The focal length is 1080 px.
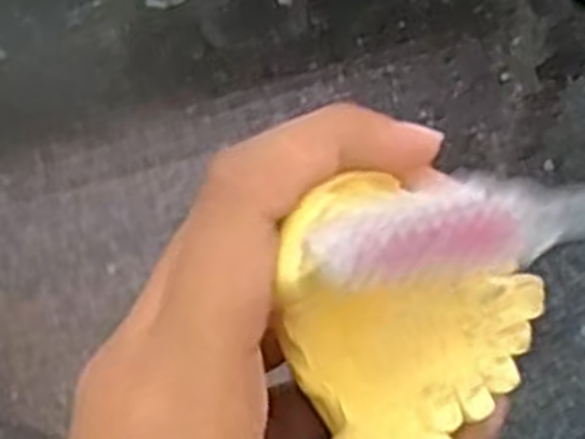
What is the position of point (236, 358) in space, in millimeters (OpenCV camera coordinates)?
(-10, 24, 185)

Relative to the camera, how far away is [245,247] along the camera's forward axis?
7.16 inches

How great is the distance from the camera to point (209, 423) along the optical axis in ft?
0.607

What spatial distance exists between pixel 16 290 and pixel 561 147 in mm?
170

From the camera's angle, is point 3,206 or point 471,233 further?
point 3,206

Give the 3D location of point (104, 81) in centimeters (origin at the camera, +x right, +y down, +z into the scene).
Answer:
(-6.1, -4.5, 34.8)

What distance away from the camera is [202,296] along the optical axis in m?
0.182

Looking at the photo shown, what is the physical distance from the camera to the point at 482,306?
0.215 m

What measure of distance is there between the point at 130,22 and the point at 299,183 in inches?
7.60

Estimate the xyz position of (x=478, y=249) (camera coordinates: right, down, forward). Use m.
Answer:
(0.030, 0.005, 0.176)

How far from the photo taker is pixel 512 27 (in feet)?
1.170

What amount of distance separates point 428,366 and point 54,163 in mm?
160

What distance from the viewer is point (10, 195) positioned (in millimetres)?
325

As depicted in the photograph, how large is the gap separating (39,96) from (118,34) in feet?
0.113

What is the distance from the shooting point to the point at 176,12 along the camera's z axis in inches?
14.22

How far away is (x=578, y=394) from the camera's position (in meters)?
0.291

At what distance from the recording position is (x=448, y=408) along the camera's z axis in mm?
211

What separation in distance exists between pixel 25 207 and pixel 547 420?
162 mm

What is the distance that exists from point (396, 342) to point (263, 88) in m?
0.151

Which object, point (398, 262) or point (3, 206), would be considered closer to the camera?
point (398, 262)
